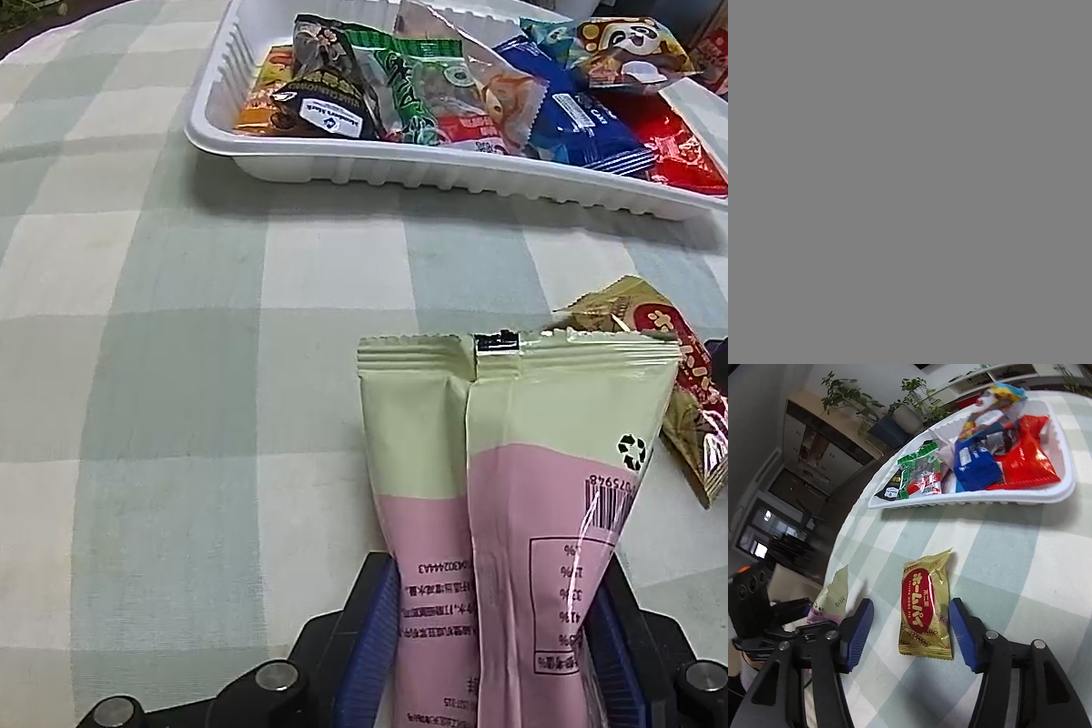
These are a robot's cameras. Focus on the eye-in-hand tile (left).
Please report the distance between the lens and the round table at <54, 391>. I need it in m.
about 0.16 meters
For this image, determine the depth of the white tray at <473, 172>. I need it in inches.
about 9 inches
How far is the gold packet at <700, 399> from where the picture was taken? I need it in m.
about 0.17 meters
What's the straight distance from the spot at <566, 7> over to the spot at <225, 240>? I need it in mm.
about 2552 millimeters
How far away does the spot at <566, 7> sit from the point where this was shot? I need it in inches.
about 80 inches
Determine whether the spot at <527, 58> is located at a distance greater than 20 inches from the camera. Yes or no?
no
